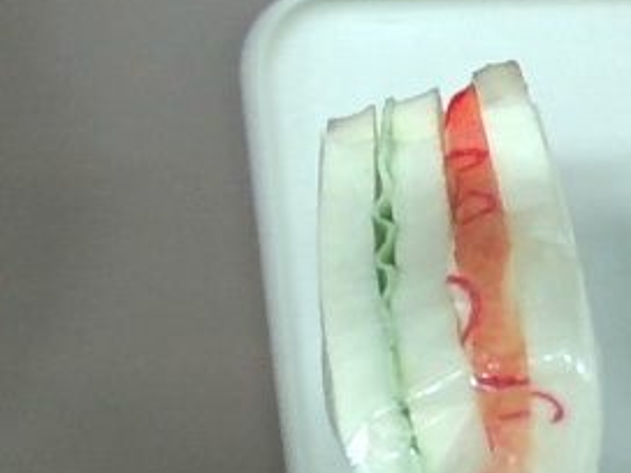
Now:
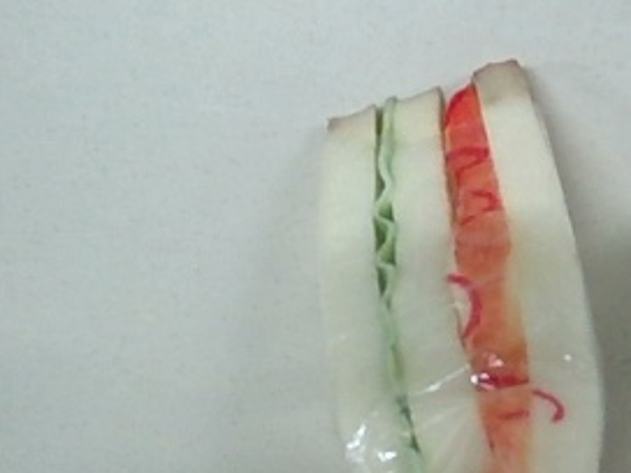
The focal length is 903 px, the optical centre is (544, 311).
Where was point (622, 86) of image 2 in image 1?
out of view
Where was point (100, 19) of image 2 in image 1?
[560, 85]
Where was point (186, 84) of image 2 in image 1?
[601, 128]
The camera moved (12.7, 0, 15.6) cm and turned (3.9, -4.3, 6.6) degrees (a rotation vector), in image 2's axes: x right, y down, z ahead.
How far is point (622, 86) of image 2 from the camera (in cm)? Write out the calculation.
In image 1: out of view, so can't triangulate
Depth ≈ 20.7 cm
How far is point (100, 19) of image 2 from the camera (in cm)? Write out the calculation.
In image 1: (560, 85)
Lens distortion: small
Without the rotation = (560, 85) rotated by (-3.9, 4.3, -6.6) degrees = (605, 144)
Parallax in x = 605 − 100 = 505 px
Pixels from centre = 605 − 544 = 61 px
Depth = (focal length × move right − pixels from centre × move ahead) / parallax = (903 × 12.7 − 61 × 15.6) / 505 = (11468.1 − 951.6) / 505 = 10516.5 / 505 = 20.8 cm
